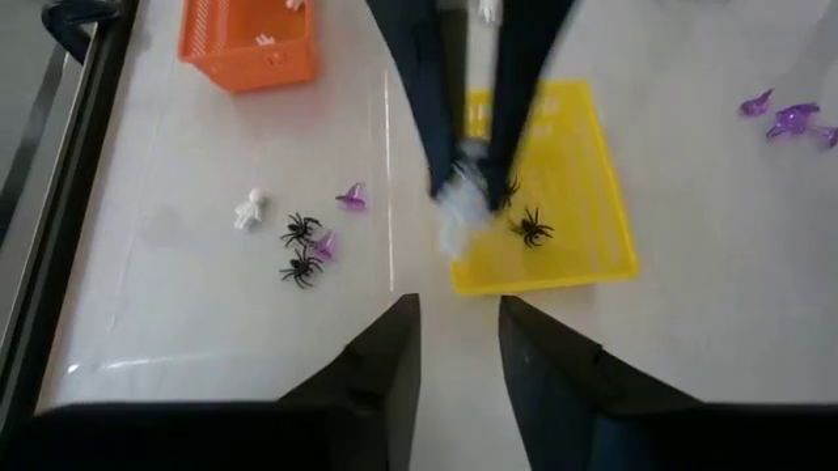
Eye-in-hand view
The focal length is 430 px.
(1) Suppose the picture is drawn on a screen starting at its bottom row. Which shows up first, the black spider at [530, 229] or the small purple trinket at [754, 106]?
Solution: the black spider
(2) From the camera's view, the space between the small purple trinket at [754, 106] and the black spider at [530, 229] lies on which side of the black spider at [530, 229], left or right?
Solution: right
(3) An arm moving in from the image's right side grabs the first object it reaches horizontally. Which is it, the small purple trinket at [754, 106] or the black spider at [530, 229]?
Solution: the small purple trinket
